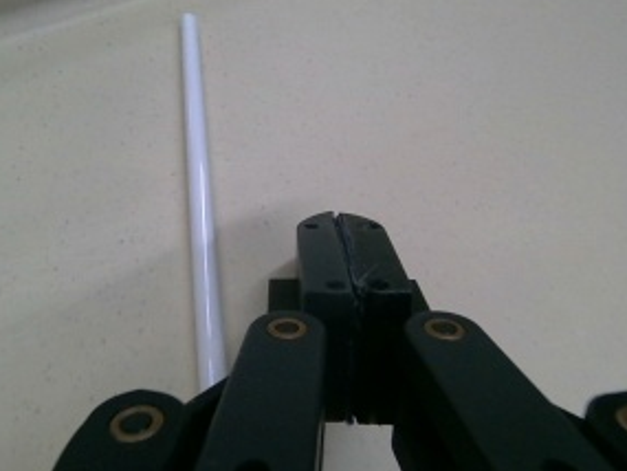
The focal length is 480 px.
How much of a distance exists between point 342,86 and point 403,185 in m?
0.033

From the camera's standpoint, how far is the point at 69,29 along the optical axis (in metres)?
0.111

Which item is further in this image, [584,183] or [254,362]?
[584,183]

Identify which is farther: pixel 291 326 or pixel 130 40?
pixel 130 40

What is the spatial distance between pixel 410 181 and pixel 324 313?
0.224ft

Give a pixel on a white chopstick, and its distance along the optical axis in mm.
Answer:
[199, 203], 109 mm

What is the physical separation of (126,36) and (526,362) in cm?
13.2

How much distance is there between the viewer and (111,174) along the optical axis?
103 millimetres

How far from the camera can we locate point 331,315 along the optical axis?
0.076 m

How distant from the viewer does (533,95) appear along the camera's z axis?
165 mm

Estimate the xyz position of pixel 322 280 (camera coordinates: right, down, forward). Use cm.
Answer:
(0.1, 0.7, 7.8)

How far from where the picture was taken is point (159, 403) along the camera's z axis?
0.059 meters

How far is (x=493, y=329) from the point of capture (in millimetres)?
128

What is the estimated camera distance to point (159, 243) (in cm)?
10.3

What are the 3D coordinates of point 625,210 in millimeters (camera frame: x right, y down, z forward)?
(103, -8, 163)

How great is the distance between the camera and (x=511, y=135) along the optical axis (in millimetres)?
155

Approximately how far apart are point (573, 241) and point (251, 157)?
101mm
